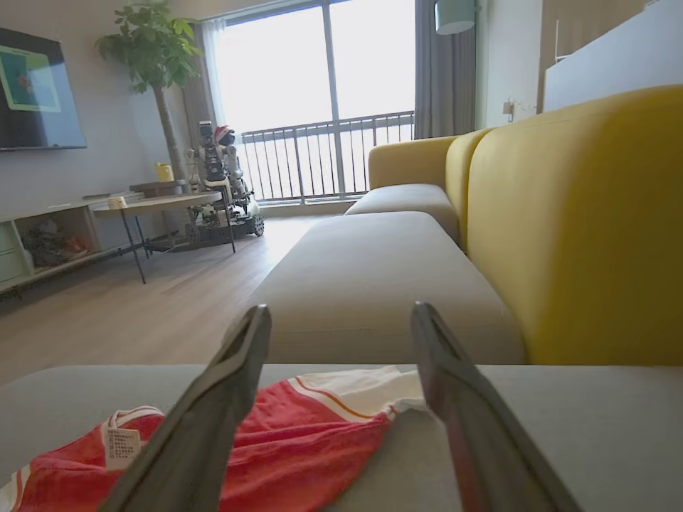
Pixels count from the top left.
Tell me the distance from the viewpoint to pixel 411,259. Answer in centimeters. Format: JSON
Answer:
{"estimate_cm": 87}
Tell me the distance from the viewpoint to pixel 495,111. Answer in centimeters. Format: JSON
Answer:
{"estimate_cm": 207}
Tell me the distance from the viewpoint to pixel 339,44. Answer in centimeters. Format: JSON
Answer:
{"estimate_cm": 295}
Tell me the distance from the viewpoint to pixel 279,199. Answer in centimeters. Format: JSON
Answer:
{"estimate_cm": 340}
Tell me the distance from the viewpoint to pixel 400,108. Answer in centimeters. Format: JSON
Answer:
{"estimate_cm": 296}
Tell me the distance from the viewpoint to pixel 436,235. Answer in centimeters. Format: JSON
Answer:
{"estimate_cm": 108}
